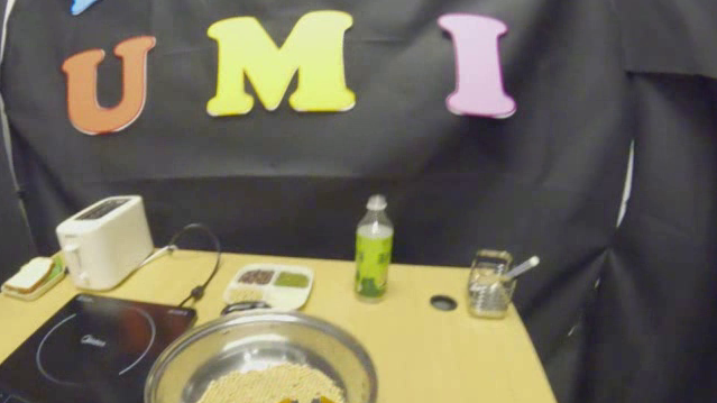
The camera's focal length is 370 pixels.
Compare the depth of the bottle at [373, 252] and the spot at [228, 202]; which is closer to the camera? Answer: bottle at [373, 252]
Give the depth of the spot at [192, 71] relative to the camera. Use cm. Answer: 89.0
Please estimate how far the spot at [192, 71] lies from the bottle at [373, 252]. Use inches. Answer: 29.0
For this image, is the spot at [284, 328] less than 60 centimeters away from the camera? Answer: yep
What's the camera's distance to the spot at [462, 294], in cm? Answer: 69.9
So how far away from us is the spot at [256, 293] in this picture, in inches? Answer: 25.0
